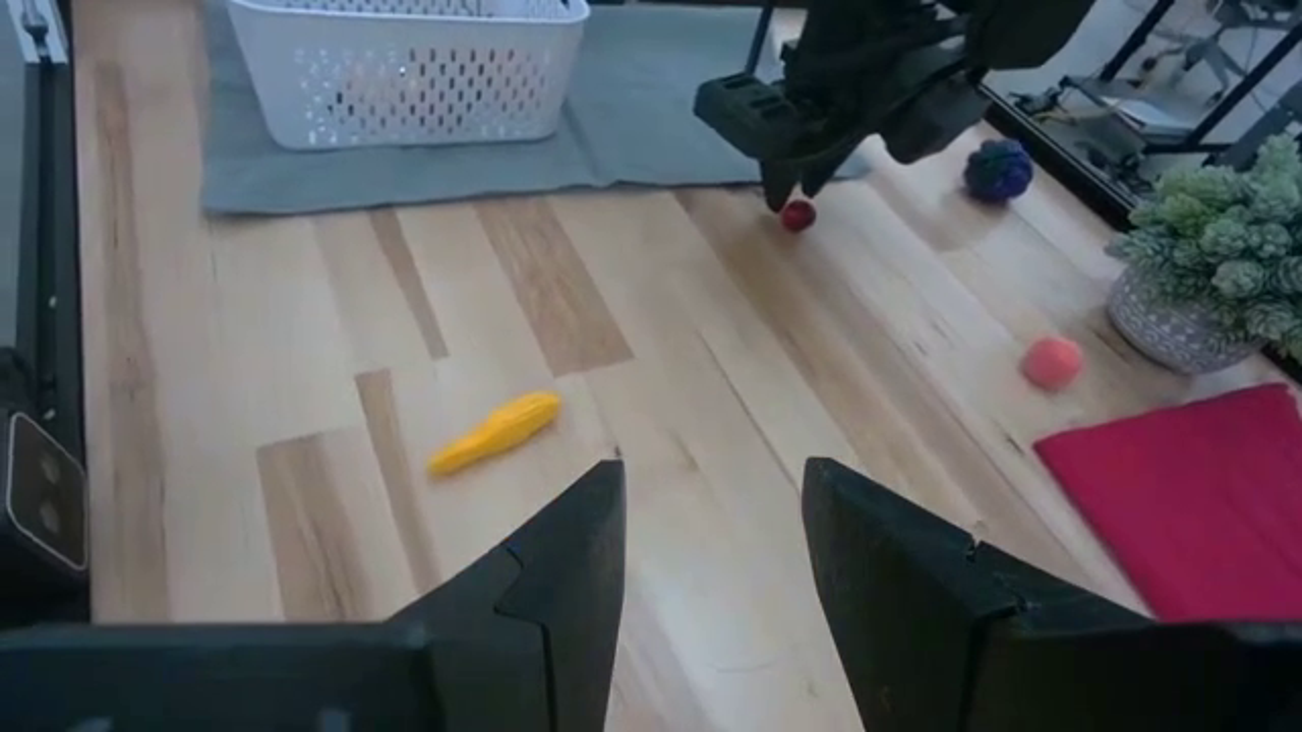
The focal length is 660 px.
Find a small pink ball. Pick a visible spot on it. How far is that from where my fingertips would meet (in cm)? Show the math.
Where the fingertips would meet: pixel (717, 482), depth ≈ 10.9 cm
Small pink ball: pixel (1054, 358), depth ≈ 40.2 cm
Ahead = object depth - fingertip depth = 40.2 - 10.9 = 29.3 cm
Right of the fingertips ≈ 23.6 cm
Down from the fingertips ≈ -2.5 cm
Total distance = √(ahead² + right² + down²) = √(29.3² + 23.6² + (-2.5)²) = 37.7 cm
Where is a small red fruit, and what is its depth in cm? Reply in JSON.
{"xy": [798, 214], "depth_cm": 44.8}
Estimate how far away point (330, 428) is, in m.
0.278
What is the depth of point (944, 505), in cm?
33.4
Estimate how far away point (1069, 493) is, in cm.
36.1
